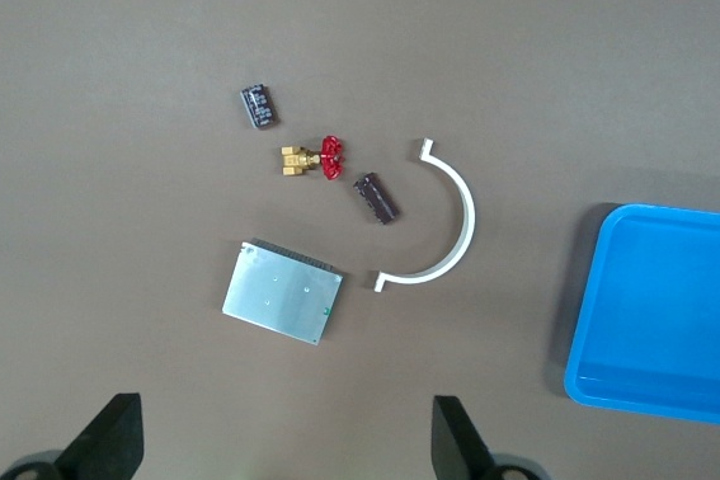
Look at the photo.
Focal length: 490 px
> How far left or right should I steer the arm to line up with the red valve?
[1] right 1 in
[2] left 1 in
[1]
> What's the camera depth reading for the red valve?
[1] 47 in
[2] 23 in
[2]
> Determine, in the wrist camera frame, whether the TCP must shift up or down to point straight at the red valve.
[1] down
[2] up
[2]
